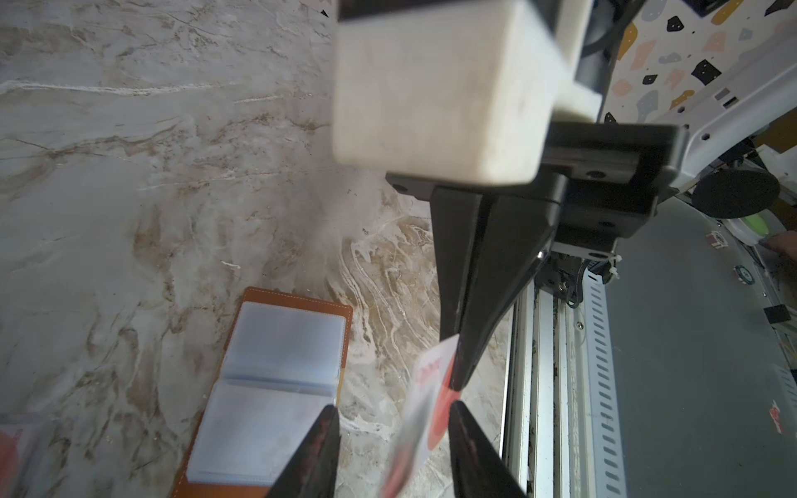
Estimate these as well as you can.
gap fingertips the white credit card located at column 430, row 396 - 21mm.
